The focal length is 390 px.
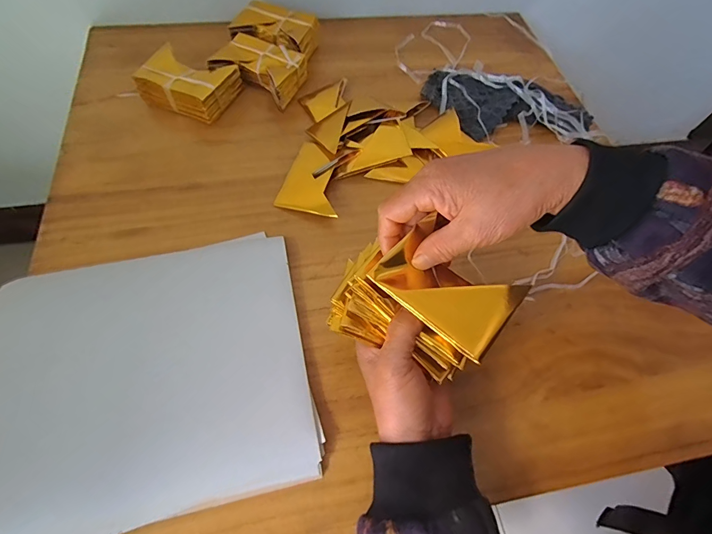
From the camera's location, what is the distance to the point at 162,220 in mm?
410

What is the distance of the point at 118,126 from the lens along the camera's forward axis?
1.530ft

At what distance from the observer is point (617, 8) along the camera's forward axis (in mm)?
882

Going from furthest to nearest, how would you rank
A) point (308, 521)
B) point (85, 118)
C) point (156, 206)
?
point (85, 118), point (156, 206), point (308, 521)

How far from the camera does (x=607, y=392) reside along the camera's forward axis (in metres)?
0.349

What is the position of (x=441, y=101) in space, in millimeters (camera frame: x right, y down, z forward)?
(113, -220, 517)

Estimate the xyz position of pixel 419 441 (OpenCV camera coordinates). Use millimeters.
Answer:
(43, 118, 264)

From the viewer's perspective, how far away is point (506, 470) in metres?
0.316

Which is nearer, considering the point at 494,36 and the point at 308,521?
the point at 308,521

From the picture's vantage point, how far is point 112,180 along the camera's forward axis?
42.7 cm

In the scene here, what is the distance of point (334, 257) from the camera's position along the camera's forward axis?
40.2 cm

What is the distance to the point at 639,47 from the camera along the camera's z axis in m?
0.917

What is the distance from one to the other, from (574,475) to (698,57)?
39.75 inches

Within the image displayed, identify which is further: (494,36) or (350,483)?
(494,36)

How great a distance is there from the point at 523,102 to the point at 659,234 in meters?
0.328

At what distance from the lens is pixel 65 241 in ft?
1.291

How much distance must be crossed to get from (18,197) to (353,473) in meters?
0.921

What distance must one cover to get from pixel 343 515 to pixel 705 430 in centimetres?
32.0

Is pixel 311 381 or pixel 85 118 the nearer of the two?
pixel 311 381

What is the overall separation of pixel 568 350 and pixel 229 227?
0.355 metres

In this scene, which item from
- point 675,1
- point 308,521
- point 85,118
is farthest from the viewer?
point 675,1

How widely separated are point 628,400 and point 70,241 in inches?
21.78

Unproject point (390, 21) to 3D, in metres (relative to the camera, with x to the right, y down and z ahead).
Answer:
(0.054, -0.388, 0.615)
